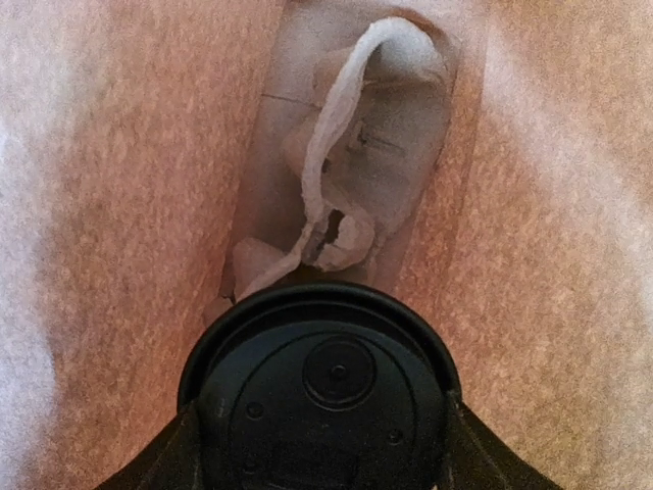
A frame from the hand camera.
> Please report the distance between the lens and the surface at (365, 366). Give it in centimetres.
around 8.1 centimetres
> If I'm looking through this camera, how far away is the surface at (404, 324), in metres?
around 0.088 metres
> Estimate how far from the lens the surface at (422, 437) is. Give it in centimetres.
around 7.9 centimetres
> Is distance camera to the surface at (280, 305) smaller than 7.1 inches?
yes
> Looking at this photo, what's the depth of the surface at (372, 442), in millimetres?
around 76 millimetres
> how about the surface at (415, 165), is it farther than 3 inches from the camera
yes
